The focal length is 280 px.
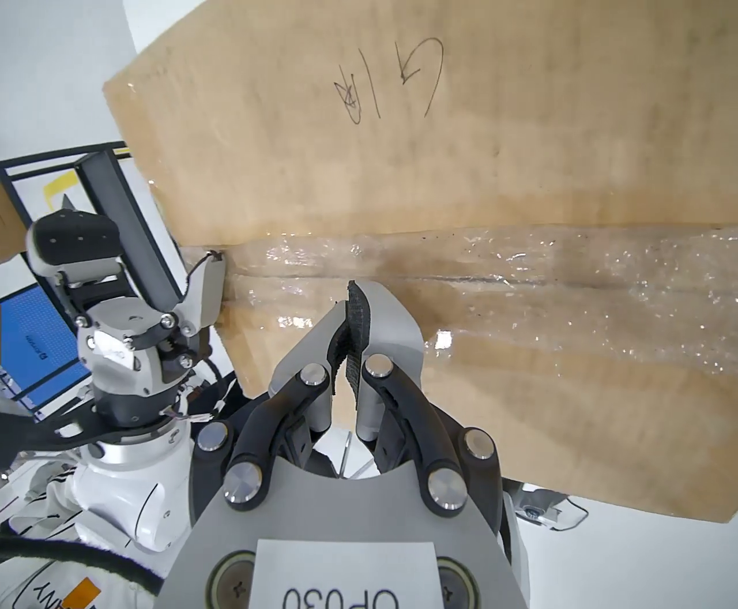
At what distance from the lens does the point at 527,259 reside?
93 mm

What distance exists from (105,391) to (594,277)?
29.1 centimetres

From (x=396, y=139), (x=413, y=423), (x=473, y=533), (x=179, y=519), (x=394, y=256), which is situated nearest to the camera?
(x=473, y=533)

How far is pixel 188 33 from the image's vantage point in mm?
101

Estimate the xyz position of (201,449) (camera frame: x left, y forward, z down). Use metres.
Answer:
(0.037, 0.066, 0.040)

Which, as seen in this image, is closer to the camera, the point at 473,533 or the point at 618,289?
the point at 473,533

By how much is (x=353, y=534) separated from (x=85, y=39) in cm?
209.1

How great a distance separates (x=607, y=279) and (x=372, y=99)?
99 millimetres

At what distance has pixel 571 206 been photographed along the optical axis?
80mm

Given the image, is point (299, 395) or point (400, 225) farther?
point (400, 225)

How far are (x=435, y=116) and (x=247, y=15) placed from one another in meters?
0.076

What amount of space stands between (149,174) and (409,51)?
15.6 centimetres

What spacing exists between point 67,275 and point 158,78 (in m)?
0.152

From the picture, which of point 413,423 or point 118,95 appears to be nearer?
point 413,423

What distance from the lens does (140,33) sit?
27.8 centimetres

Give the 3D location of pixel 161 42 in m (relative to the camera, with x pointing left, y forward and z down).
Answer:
(0.081, 0.108, -0.105)

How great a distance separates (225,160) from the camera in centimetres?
12.9

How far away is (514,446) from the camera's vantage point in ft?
0.431

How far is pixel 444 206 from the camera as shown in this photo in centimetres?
9.7

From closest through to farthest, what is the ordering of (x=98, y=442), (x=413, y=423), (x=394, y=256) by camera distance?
(x=413, y=423), (x=394, y=256), (x=98, y=442)

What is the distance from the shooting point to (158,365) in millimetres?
182

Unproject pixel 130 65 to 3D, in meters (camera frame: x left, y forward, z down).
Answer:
(0.105, 0.119, -0.106)

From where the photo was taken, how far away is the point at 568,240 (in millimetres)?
85
